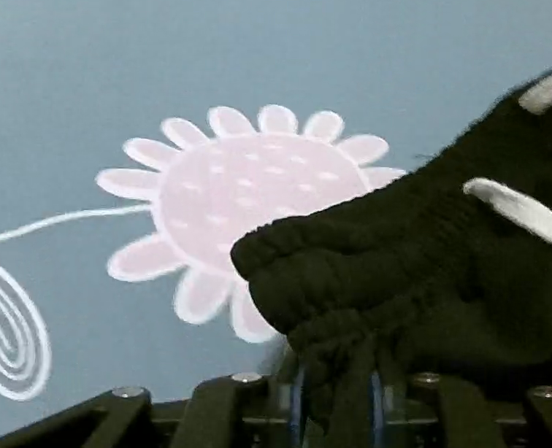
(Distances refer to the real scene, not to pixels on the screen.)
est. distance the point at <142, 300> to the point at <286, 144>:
11.0cm.
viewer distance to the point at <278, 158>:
26.7cm.
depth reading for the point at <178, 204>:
24.6cm.
